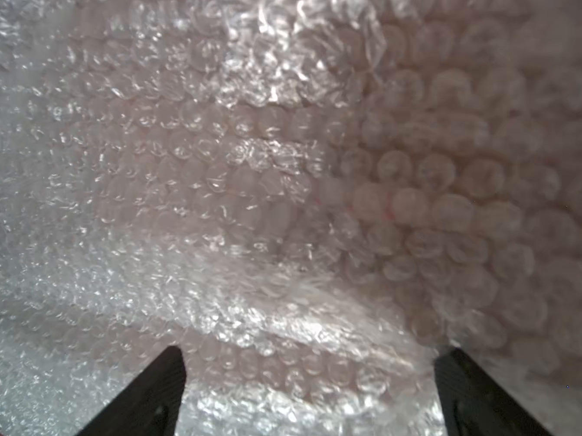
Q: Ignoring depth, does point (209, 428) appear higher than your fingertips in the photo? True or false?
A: False.
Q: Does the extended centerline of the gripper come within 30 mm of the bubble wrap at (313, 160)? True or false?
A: False.
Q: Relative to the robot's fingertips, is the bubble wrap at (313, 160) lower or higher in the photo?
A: In the photo, the bubble wrap at (313, 160) appears higher than the robot's fingertips.
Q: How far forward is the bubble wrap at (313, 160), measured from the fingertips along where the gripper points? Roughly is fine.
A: 2 cm along the approach axis.
